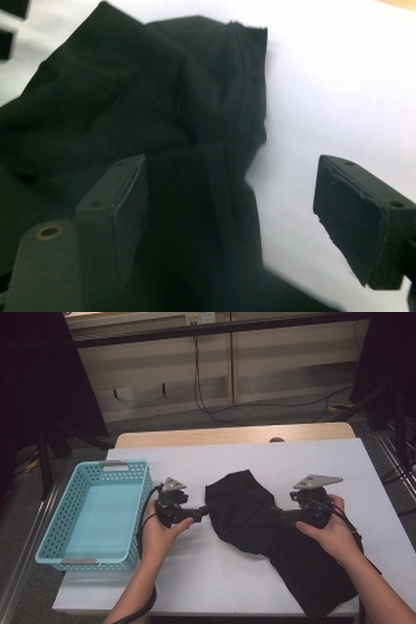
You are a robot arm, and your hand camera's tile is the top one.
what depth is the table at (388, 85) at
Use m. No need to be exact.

0.20 metres

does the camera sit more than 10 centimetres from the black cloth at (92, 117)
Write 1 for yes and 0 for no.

1

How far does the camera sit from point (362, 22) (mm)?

247 millimetres

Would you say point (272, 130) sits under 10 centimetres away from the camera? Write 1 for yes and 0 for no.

0

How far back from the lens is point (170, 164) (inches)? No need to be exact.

6 inches

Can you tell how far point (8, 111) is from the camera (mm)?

175 millimetres

